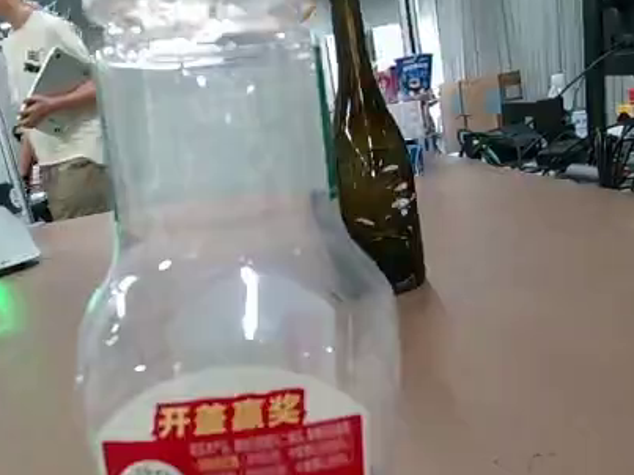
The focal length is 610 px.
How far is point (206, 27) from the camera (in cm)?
9.6
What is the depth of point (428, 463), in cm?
32.4
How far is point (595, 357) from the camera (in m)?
0.406
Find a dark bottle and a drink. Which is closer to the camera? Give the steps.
Dark bottle: at (378, 202), depth ≈ 58.4 cm
Drink: at (238, 378), depth ≈ 9.0 cm
Depths: 9.0 < 58.4
Closer: drink
